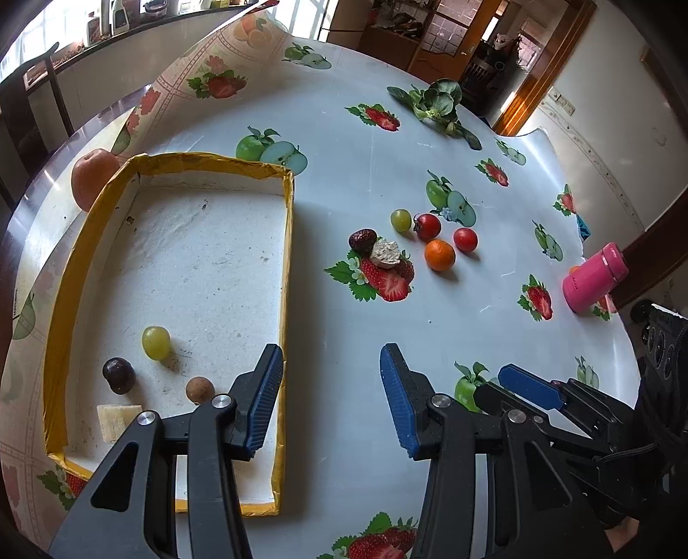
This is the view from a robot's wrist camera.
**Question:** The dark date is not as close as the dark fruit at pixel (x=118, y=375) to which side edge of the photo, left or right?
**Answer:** Left

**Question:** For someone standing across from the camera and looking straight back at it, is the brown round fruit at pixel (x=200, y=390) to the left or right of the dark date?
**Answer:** Right

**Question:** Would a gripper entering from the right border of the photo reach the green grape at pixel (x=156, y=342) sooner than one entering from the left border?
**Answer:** No

